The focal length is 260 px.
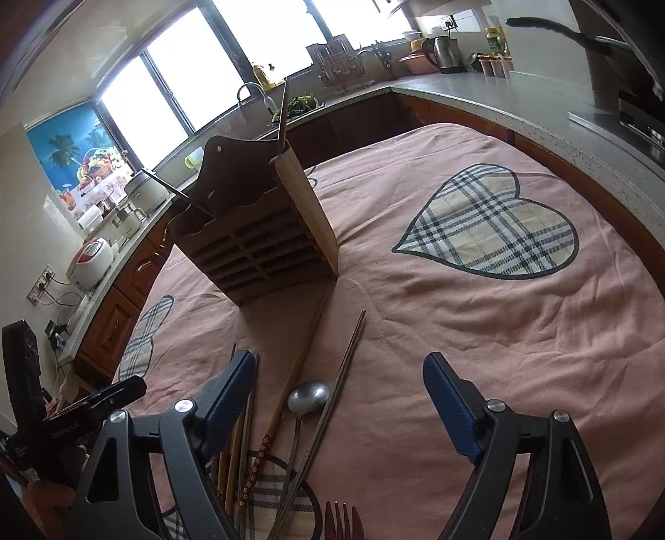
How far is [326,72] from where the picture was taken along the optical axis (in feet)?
3.69

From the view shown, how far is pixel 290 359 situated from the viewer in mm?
220

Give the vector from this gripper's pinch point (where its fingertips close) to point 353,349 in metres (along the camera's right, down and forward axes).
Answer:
(0.011, 0.015, 0.073)

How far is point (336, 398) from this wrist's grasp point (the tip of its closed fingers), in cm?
6.8

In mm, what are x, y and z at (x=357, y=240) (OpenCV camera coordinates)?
(23, -52, 296)

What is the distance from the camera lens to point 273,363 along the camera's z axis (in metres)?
0.22

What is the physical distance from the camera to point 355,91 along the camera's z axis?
114.7cm

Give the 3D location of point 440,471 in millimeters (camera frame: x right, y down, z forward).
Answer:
(61, 111, 113)

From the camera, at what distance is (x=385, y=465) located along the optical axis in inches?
5.11

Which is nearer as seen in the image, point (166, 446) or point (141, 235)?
point (166, 446)

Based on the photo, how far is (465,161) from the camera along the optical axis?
1.017 ft

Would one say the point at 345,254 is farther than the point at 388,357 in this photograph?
Yes

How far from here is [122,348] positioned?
2.599 ft

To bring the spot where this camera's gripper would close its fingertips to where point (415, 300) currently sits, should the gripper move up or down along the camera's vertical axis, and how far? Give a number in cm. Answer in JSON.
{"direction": "up", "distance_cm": 2.3}

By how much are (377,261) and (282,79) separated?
181.4 centimetres

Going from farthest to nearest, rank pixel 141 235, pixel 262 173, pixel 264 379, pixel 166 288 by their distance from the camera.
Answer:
1. pixel 141 235
2. pixel 166 288
3. pixel 262 173
4. pixel 264 379

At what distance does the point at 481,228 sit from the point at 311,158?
119.4cm

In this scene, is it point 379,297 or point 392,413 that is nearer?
point 392,413

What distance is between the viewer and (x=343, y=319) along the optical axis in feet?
0.75

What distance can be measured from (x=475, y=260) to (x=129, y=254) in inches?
54.03

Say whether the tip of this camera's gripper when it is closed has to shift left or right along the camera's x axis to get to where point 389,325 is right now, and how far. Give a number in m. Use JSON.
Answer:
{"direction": "right", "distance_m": 0.041}

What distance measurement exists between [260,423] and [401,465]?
0.12 metres

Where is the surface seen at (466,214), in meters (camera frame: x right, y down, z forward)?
(0.139, -0.077, 0.245)

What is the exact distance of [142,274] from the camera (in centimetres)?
100.4

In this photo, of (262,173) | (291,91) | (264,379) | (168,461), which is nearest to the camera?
(168,461)

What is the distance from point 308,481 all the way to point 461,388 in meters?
0.13

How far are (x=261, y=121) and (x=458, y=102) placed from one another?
4.845 ft
